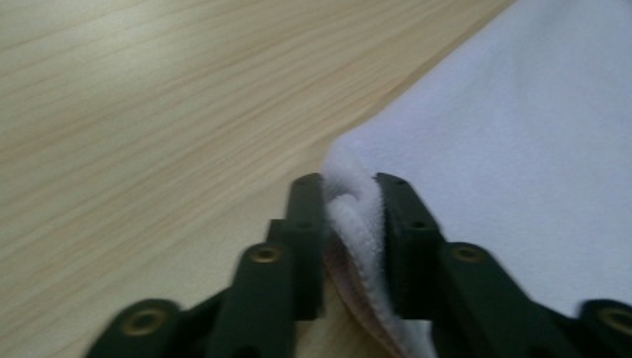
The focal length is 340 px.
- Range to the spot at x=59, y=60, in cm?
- about 12.8 cm
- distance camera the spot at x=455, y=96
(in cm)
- about 16.0 cm
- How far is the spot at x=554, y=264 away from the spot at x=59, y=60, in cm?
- about 19.8 cm
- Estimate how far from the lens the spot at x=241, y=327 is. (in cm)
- about 5.2 cm
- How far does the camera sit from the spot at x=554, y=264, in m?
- about 0.116 m
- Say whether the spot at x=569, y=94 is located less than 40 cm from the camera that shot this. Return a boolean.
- true
